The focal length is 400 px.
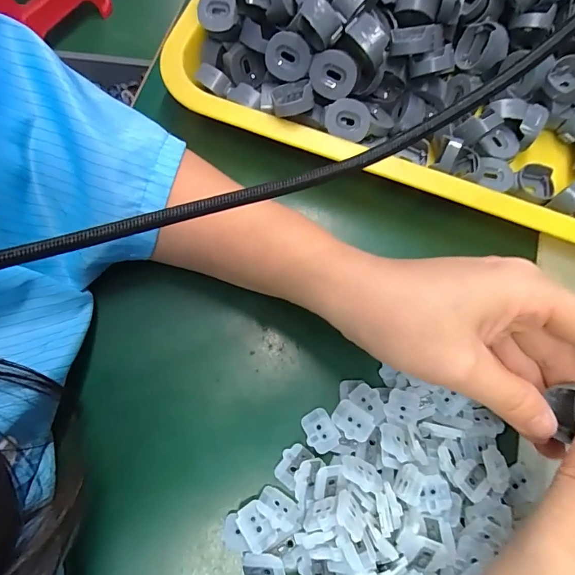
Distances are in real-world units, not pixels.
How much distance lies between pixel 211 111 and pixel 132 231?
157mm

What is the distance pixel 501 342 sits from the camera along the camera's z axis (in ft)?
0.65

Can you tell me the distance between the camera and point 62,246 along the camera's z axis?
116mm

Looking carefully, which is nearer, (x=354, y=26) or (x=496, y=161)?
(x=354, y=26)

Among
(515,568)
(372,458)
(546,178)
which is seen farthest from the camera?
(546,178)

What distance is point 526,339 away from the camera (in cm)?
19.3

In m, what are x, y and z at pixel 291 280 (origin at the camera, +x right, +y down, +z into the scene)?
(0.002, -0.003, 0.186)

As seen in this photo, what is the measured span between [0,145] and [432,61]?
253mm

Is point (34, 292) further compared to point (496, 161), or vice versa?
point (496, 161)

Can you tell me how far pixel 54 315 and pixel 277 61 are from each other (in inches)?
7.73

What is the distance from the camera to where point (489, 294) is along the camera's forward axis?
0.548 feet

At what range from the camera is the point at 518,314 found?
16.9cm

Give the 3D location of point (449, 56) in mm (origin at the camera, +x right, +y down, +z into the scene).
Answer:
(107, -153, 271)

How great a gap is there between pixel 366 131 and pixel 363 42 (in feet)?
0.16

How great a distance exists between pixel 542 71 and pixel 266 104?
17.8cm

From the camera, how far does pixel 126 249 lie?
0.692ft

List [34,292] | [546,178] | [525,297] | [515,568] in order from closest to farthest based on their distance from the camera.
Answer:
[515,568] < [525,297] < [34,292] < [546,178]

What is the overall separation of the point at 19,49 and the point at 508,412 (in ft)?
0.92

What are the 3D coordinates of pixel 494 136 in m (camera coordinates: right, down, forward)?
(0.139, -0.102, 0.277)

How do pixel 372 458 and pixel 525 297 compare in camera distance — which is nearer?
pixel 525 297

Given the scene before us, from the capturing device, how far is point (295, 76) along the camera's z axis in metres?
0.25

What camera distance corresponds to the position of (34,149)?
0.20 m

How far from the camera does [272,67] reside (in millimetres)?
248
